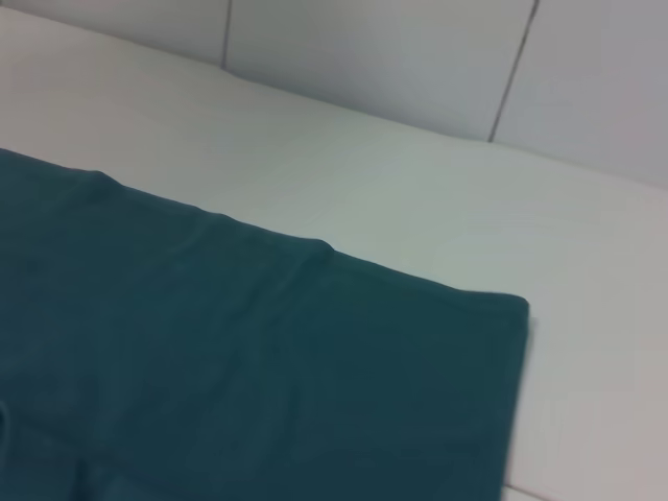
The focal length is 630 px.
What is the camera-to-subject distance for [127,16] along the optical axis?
0.92 metres

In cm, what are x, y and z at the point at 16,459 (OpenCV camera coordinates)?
(-13.6, 8.7, 26.8)

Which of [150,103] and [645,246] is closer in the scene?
[645,246]

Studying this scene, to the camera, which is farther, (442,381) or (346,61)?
(346,61)

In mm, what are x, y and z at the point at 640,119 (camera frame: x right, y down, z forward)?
(367, -163, 782)

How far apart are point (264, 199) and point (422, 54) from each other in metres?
0.37

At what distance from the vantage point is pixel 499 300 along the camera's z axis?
0.47 meters

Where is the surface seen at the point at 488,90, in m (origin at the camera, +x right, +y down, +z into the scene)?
(0.190, -0.208, 0.812)

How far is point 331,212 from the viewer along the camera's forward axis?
559mm

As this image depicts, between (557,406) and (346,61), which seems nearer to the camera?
(557,406)

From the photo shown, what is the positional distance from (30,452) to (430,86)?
26.81 inches

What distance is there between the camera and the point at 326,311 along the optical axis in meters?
0.42

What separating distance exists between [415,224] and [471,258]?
6.5cm

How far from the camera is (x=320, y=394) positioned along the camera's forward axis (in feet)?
1.13

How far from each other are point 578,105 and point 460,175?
7.92 inches

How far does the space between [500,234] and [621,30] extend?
13.30 inches

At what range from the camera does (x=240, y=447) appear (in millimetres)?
300

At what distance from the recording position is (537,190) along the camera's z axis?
727 millimetres

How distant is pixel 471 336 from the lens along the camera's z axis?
16.72 inches

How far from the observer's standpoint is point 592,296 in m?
0.51

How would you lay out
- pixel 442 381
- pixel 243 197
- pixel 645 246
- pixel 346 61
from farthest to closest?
pixel 346 61
pixel 645 246
pixel 243 197
pixel 442 381

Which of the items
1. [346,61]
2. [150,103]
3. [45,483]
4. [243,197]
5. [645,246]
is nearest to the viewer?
[45,483]

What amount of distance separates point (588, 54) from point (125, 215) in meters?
0.58
